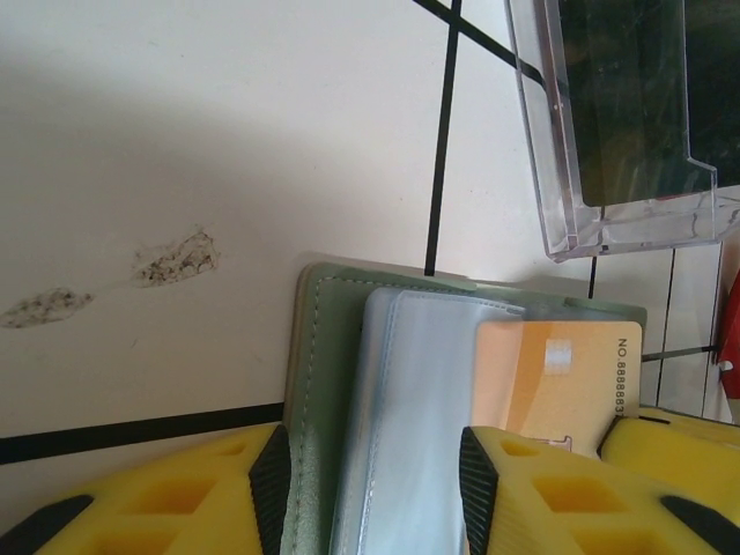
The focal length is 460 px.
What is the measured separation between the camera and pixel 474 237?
134 mm

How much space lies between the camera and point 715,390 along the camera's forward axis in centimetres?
33.6

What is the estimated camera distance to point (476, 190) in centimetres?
13.3

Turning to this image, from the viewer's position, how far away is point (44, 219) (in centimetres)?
6.7

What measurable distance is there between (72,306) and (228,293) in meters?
0.025

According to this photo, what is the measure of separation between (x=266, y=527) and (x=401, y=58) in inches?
4.10

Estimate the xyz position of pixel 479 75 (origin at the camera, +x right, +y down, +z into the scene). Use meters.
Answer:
(0.032, -0.058, 0.129)

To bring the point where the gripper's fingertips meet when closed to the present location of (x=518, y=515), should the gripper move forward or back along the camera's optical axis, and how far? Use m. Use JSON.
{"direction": "back", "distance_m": 0.034}

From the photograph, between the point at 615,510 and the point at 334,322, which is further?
the point at 334,322

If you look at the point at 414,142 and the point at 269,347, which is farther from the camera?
the point at 414,142

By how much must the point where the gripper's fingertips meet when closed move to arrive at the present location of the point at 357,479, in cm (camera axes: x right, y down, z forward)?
(-0.4, 1.1, 0.9)

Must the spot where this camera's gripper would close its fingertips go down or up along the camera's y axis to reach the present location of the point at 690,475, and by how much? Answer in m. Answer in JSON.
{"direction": "down", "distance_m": 0.019}

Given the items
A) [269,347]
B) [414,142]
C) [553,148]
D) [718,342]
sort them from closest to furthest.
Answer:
[269,347] < [414,142] < [553,148] < [718,342]

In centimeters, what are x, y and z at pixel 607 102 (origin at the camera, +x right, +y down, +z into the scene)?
(7.7, -5.8, 14.7)

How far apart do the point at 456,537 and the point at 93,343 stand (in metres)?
0.104

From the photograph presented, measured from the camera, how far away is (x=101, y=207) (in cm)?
7.2

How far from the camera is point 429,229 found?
121mm

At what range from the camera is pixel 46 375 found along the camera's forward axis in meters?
0.069

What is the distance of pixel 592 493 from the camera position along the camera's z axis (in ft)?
0.223

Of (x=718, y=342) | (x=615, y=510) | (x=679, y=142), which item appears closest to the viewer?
(x=615, y=510)

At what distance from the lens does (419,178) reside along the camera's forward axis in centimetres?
11.7

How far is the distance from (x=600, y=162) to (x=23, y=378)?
16.5 centimetres

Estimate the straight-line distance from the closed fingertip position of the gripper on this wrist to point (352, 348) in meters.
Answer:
0.023

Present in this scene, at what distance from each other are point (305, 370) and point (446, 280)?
1.94 inches

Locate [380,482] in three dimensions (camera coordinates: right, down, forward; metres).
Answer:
(0.003, 0.047, 0.106)

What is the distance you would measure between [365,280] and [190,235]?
0.136 ft

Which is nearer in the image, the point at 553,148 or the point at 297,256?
the point at 297,256
